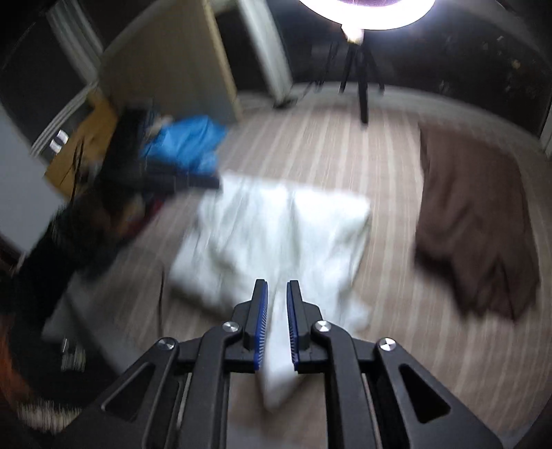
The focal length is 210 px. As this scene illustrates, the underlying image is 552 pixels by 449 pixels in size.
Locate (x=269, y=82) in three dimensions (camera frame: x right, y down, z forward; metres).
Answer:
(-0.019, -0.379, 0.444)

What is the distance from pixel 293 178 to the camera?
33.8 centimetres

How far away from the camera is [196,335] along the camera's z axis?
0.831 ft

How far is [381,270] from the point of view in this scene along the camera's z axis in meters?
0.230

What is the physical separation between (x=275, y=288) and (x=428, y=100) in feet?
1.803

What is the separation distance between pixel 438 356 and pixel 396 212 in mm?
196

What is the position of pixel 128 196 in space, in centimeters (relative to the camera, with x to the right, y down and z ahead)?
(-16.2, -4.0, 19.0)

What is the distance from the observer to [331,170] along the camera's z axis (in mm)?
325

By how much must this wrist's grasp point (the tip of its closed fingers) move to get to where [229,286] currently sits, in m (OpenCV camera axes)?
(-0.058, 0.029, 0.115)

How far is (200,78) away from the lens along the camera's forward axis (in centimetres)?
38.2

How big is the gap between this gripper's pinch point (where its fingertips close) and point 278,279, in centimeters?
10.2

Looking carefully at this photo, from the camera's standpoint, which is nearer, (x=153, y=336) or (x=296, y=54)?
(x=153, y=336)

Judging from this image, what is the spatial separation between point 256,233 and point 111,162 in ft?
0.621

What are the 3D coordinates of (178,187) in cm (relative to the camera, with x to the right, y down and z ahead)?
(-9.7, -4.4, 19.1)

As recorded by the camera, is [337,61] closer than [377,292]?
No

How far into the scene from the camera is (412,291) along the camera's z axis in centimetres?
20.6

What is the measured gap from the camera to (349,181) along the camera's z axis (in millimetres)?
304

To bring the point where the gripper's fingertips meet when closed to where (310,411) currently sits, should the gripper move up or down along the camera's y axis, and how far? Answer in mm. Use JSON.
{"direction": "down", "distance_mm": 162}

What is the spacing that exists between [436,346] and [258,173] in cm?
37.7

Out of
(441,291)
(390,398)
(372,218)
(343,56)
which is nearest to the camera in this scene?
(390,398)

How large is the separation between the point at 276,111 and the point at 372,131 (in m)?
0.246

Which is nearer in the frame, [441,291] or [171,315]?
[441,291]

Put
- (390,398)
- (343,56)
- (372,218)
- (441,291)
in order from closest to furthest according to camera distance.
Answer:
(390,398) < (441,291) < (372,218) < (343,56)

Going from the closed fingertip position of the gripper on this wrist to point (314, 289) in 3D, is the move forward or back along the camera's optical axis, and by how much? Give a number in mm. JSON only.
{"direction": "forward", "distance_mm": 85}

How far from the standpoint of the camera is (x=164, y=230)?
0.372 meters

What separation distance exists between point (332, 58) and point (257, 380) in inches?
25.49

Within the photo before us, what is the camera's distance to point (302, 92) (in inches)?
18.65
